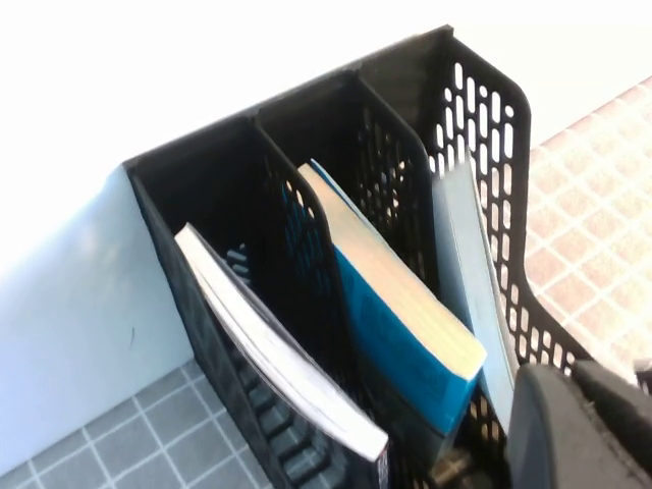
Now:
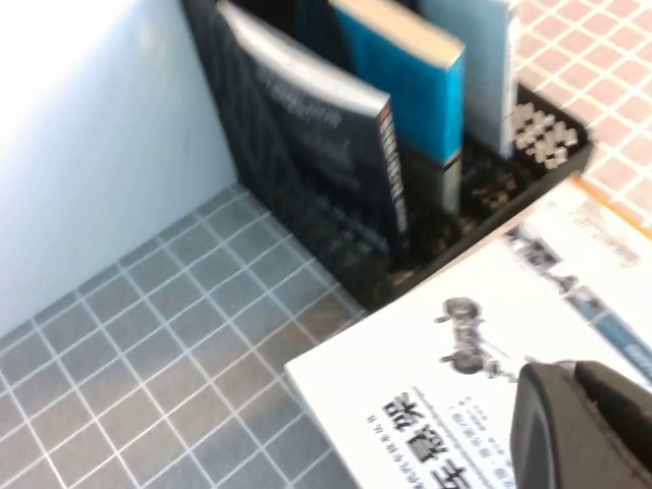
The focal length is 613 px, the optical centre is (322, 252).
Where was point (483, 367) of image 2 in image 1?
out of view
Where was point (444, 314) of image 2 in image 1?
out of view
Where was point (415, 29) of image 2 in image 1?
[428, 309]
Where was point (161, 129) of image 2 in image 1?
[99, 334]
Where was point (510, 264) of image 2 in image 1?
out of view
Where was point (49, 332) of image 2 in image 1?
out of view
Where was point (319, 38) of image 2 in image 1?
[307, 264]
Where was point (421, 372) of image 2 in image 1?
out of view
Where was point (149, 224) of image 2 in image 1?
[74, 425]
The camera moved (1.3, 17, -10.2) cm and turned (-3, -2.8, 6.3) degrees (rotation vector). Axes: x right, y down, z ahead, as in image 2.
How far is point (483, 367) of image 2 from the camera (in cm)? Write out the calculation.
Same point in image 1: out of view, so can't triangulate
Depth ≈ 47.2 cm
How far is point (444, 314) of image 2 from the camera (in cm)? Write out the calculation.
Same point in image 1: out of view, so can't triangulate
Depth ≈ 50.2 cm
